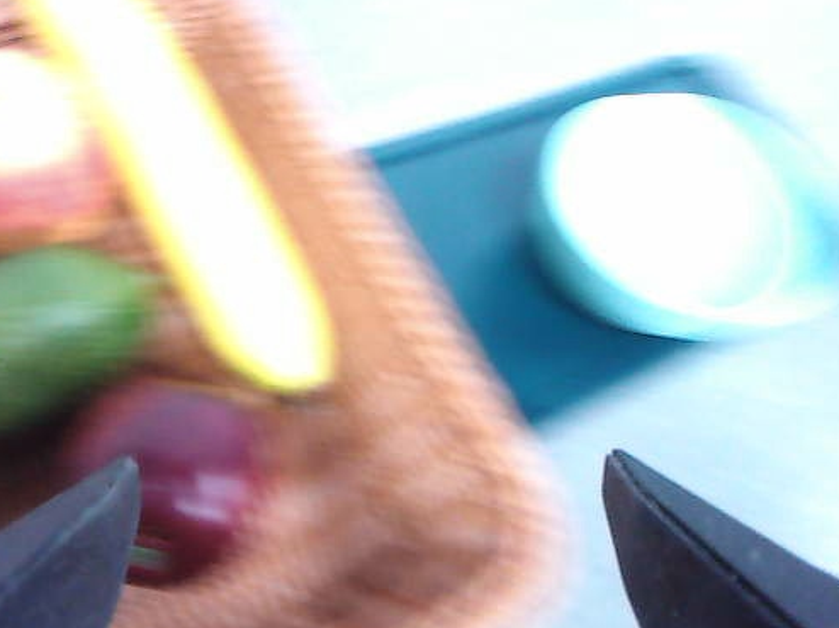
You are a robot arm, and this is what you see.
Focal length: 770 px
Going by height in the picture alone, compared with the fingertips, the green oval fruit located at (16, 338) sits higher.
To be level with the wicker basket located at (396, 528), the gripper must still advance 13 cm.
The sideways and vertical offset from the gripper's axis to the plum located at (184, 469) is 6 cm to the left and 6 cm down.
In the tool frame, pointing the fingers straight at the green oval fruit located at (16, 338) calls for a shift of 11 cm to the left and 3 cm down.
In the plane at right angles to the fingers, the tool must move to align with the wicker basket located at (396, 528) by 1 cm to the right and 11 cm down.
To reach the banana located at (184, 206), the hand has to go left.
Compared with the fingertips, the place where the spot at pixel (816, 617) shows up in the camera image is lower.
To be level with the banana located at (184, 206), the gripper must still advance 18 cm.
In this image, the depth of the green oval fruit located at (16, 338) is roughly 24 cm.
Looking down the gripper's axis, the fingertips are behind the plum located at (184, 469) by 9 cm.
